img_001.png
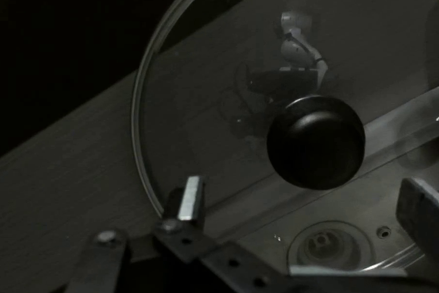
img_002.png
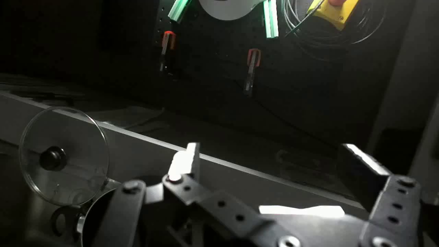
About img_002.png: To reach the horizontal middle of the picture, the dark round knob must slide right.
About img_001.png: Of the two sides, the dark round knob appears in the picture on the right.
